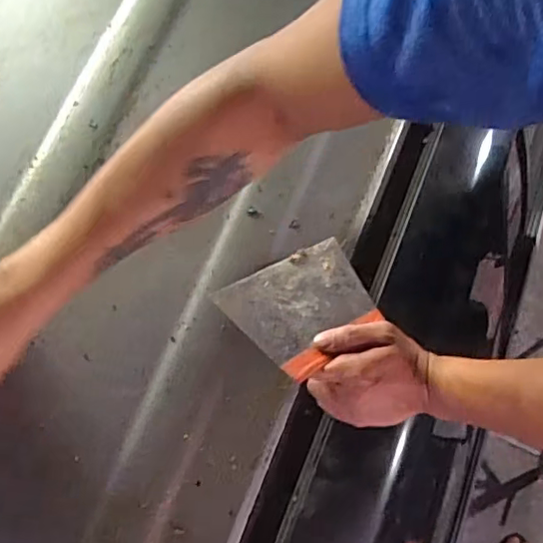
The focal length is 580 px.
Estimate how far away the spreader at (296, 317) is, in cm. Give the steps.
Endpoints: (249, 339), (357, 275)
Physical size: about 11.1 cm
Size in pixels = sqrt((357 - 249)^2 + (339 - 275)^2) = 126 px
Depth = focal length * physical size / size in pixels = 580 * 11.1 / 126 = 51.1 cm
